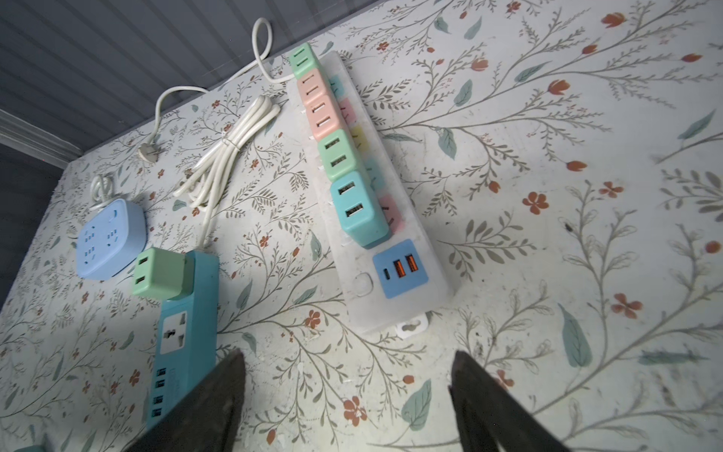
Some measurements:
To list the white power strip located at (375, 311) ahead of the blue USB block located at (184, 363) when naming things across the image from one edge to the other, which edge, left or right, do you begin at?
right

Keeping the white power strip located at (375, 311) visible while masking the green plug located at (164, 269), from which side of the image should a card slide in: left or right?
left

